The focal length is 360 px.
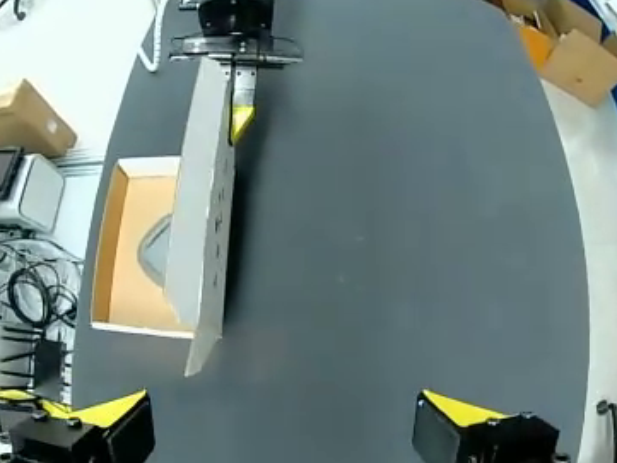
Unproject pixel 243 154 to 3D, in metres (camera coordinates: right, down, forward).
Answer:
(-0.080, -0.097, 0.439)

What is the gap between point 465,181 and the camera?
45.0 centimetres

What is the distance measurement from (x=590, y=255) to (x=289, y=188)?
61.51 inches

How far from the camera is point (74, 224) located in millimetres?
1071

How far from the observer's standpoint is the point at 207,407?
1.131ft

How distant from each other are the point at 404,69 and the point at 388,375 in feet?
1.433

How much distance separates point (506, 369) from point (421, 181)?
262mm

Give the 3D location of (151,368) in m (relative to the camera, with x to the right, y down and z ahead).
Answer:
(-0.176, 0.149, 0.353)

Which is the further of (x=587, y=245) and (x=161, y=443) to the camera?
(x=587, y=245)

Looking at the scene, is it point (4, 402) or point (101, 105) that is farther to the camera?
point (101, 105)

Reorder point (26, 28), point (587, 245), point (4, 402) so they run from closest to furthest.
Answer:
point (4, 402)
point (587, 245)
point (26, 28)

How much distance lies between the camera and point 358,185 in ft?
1.429

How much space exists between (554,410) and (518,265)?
8.31 inches

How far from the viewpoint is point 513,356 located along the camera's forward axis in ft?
1.257

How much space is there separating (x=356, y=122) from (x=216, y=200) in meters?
0.278

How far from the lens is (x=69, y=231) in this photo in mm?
1061

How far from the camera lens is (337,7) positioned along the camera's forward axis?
0.546m

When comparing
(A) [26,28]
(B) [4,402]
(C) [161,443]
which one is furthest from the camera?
(A) [26,28]

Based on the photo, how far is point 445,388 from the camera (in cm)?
36.7

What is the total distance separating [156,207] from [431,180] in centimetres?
34.7

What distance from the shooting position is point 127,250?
392mm

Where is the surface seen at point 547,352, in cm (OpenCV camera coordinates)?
(32.7, 15.0, 38.7)

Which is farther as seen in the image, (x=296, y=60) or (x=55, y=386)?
(x=55, y=386)
